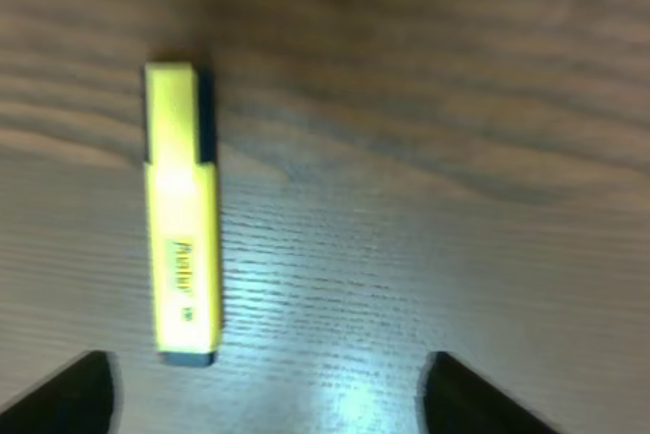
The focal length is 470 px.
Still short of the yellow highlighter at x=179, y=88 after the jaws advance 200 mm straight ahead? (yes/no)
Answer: no
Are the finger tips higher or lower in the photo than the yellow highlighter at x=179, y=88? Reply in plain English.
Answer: The finger tips are lower in the photo.
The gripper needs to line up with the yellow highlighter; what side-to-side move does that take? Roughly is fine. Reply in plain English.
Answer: 28 mm left or so.
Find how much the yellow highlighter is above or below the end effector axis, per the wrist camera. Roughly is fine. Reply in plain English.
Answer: Nudge it 39 mm up.
